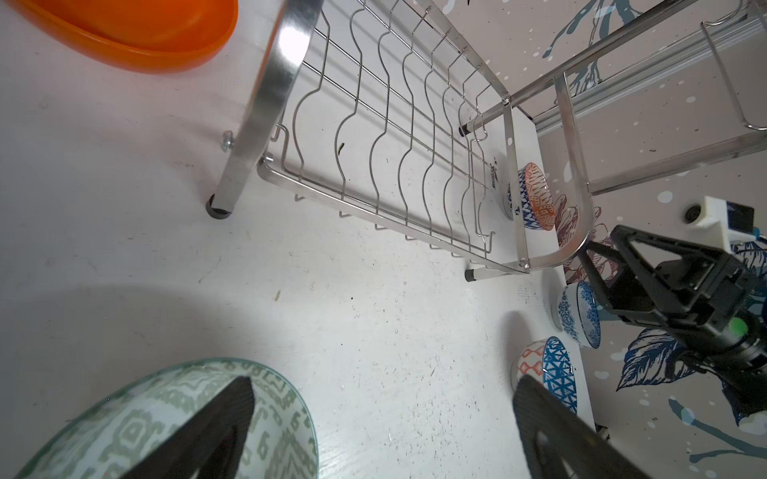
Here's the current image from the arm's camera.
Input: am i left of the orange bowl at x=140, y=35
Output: no
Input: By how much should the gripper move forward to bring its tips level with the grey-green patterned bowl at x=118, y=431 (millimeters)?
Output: about 20 millimeters
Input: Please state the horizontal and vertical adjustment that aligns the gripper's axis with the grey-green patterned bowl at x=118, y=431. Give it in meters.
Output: left by 0.133 meters, then down by 0.058 meters
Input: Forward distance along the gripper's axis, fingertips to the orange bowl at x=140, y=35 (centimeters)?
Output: about 14.2 centimeters
